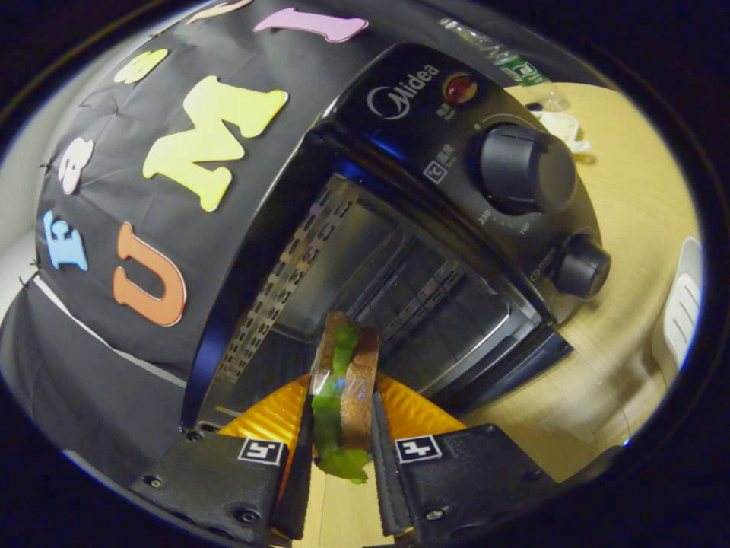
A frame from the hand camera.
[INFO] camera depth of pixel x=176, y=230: 17.1 inches
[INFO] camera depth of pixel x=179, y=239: 17.5 inches
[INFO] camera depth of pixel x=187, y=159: 14.7 inches
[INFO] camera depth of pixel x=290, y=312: 18.9 inches
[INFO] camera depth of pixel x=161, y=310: 20.9 inches
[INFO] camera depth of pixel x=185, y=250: 18.1 inches
